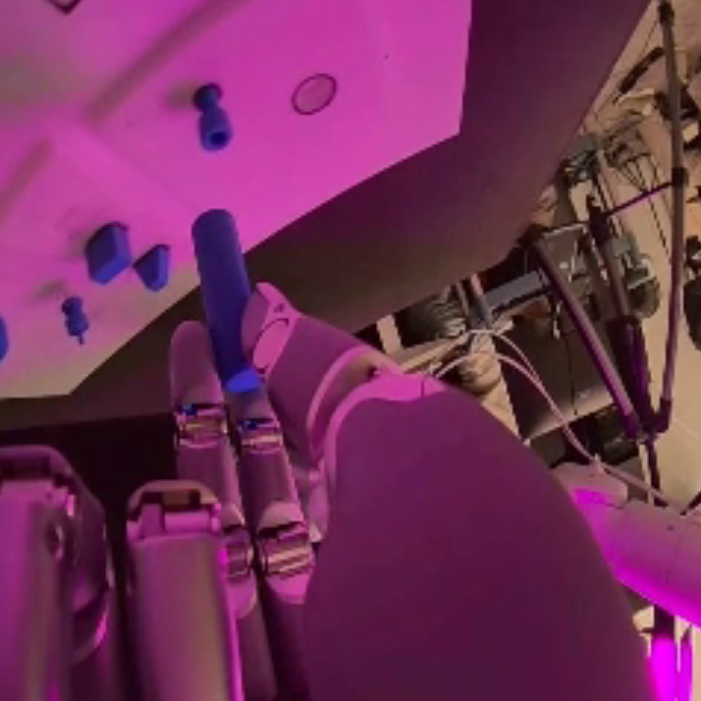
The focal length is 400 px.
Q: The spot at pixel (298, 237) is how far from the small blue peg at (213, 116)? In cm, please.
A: approx. 18 cm
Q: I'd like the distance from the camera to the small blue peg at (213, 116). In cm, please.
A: approx. 15 cm
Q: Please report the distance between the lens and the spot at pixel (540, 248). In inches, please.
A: approx. 25 in
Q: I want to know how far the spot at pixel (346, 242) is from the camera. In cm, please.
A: approx. 38 cm
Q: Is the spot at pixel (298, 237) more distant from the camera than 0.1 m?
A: yep
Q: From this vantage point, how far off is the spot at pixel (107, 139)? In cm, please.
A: approx. 14 cm
